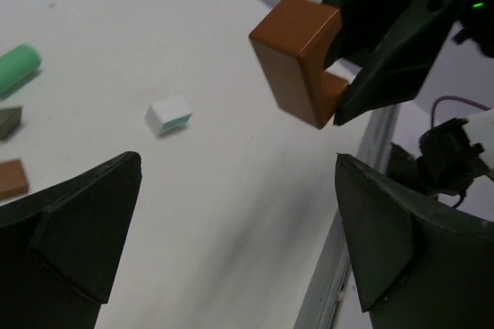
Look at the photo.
- In pixel coordinates with the origin at the top-left and y increasing downward, which has the smaller y value: the whitish block seen at <168, 113> or the brown arch block seen at <292, 41>?
- the brown arch block
- To slide the whitish block seen at <168, 113> toward the brown square block seen at <5, 178>, which way should I push it, left or right, from the camera's view?
- left
- After rotating the photo 90 degrees counterclockwise, is the whitish block seen at <168, 113> lower or higher than the brown square block seen at <5, 178>?
- higher
- If the robot collected items in top-down order as shown in the photo, which of the brown square block seen at <5, 178> or the whitish block seen at <168, 113> would be collected later?
- the brown square block
- If you crop this photo a little at a time from the top edge, which of the brown arch block seen at <292, 41> or the brown square block seen at <5, 178> gets cut off first?
- the brown arch block
